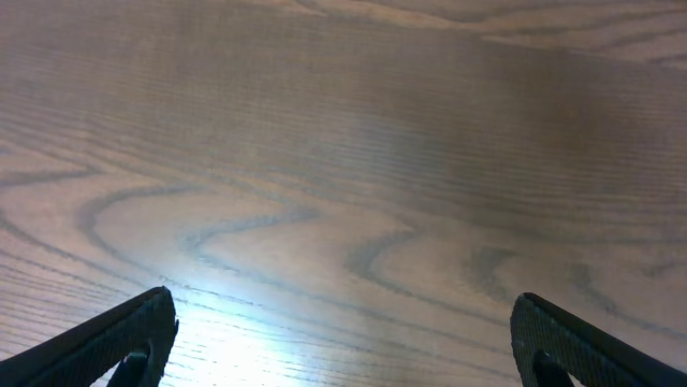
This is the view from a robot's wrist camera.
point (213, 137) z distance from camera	11.9 inches
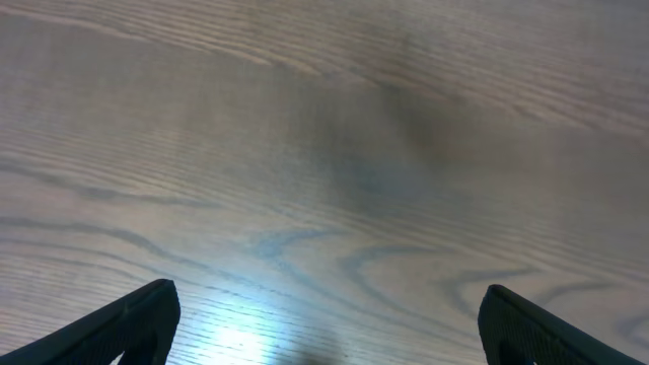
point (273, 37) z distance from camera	16.3 inches
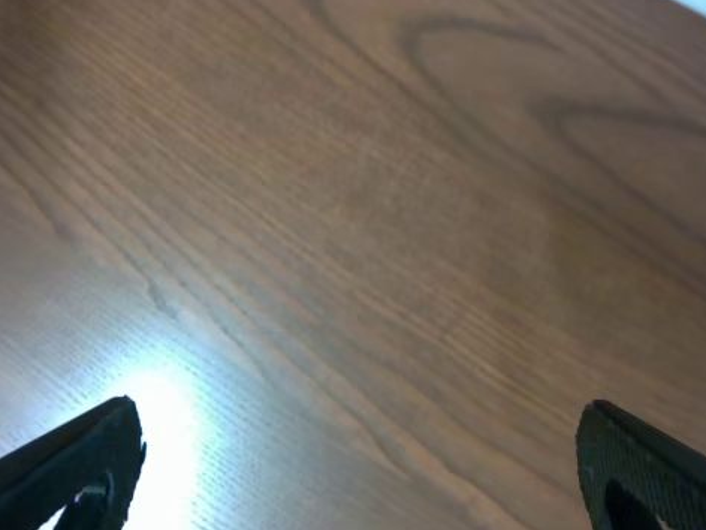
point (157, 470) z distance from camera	12.3 inches
